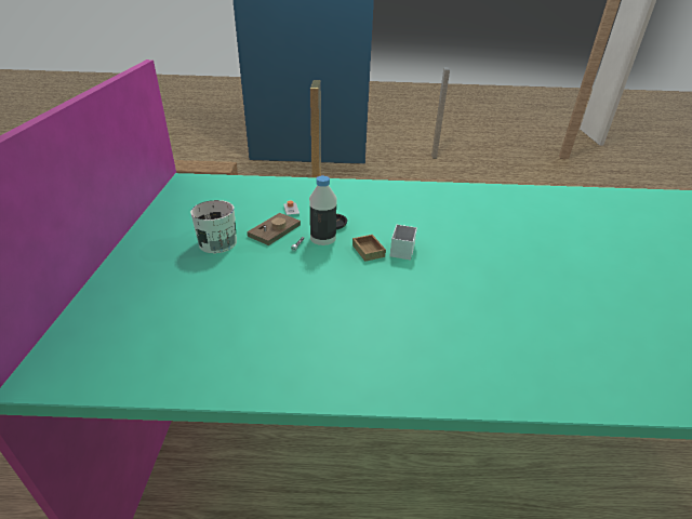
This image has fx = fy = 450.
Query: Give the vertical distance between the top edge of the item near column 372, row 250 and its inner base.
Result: Roughly 17 mm.
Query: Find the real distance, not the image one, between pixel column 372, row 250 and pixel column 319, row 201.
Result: Roughly 171 mm.
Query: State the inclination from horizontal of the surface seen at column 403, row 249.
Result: Roughly 90 deg.
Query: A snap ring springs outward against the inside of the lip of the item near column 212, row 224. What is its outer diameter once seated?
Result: Roughly 91 mm.
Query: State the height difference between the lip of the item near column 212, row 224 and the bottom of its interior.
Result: Roughly 89 mm.
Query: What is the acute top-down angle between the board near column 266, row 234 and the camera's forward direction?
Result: Roughly 33 deg.
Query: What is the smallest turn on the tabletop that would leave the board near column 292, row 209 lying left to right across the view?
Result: Roughly 76 deg.
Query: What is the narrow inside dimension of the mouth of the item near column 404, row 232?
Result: Roughly 47 mm.
